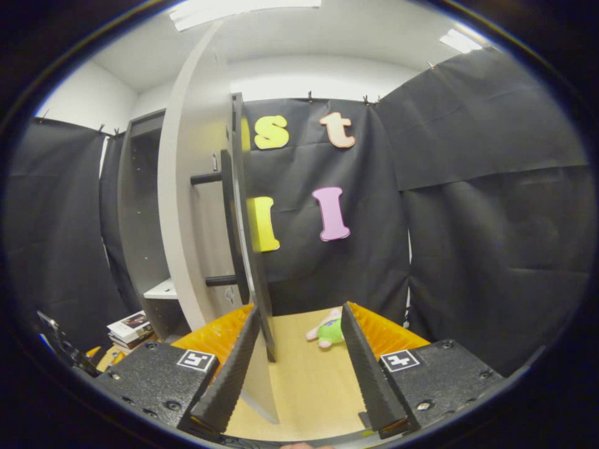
A string stretched from the point at (281, 304) to the grey cabinet door at (198, 206) would measure 91.4cm.
Measured from the camera, the grey cabinet door at (198, 206) is 15.0cm away.
In this image, the depth of the point at (273, 189) is roughly 94.6cm.
The point at (284, 375) is at a depth of 41.9cm.
The point at (347, 287) and the point at (273, 189) are 66.3cm apart.
Checking the point at (330, 342) against the point at (281, 304), the farther from the camera turns out to be the point at (281, 304).
